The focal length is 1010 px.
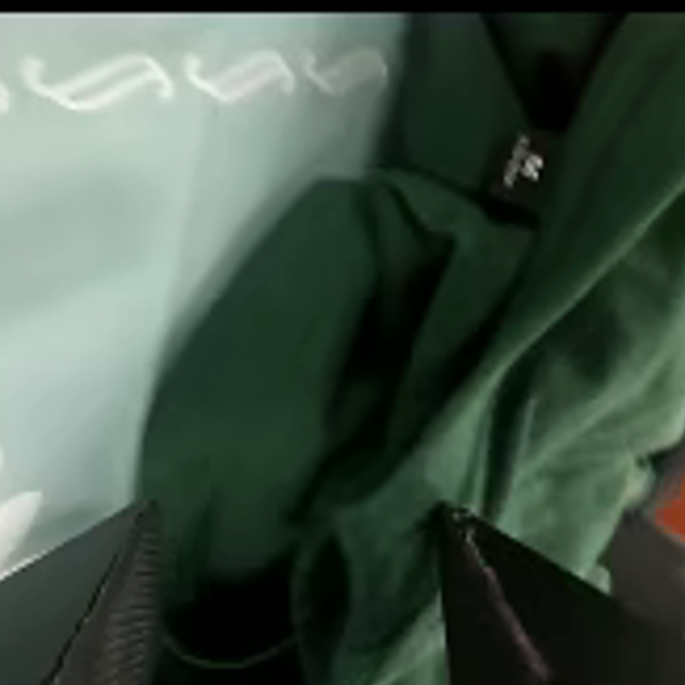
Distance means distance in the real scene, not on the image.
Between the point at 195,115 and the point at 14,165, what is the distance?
41 millimetres

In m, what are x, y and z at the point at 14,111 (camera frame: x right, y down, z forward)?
(-0.050, -0.035, 0.155)

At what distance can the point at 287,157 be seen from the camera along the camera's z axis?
21.9cm

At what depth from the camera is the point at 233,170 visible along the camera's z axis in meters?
0.205

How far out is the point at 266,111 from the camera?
8.09 inches

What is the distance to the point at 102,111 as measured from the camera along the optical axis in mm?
169

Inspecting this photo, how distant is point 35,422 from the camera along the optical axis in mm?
188

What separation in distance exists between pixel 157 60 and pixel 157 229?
0.033 meters

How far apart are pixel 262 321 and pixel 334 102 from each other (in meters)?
0.051

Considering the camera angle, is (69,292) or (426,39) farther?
(426,39)

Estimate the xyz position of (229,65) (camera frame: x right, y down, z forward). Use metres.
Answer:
(-0.021, -0.052, 0.190)

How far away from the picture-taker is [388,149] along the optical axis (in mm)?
251

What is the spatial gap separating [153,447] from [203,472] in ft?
0.042

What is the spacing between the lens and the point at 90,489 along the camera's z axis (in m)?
0.211

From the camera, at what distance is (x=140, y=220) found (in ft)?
0.617

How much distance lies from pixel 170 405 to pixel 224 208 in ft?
0.144

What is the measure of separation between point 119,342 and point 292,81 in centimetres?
6.4

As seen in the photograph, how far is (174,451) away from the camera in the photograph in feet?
0.705

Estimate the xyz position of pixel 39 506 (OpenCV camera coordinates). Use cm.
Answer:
(-6.1, 3.3, 20.0)

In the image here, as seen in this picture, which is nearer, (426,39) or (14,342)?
(14,342)
